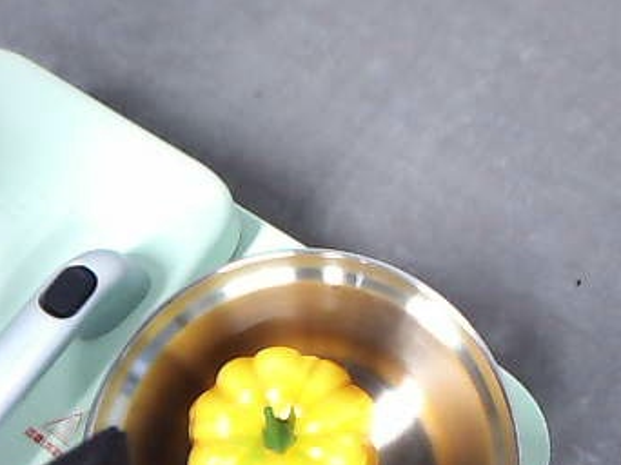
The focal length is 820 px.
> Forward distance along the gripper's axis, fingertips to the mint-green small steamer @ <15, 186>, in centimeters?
Around 25.6 cm forward.
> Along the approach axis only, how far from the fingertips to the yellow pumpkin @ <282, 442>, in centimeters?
Approximately 17.0 cm.
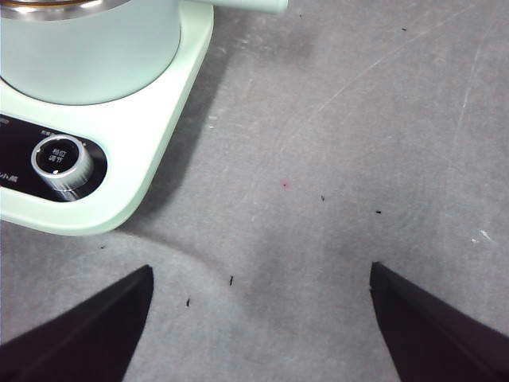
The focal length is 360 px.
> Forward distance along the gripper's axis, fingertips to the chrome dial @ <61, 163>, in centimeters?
Around 11.9 cm forward.
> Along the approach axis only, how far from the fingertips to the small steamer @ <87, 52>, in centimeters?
Approximately 14.3 cm.
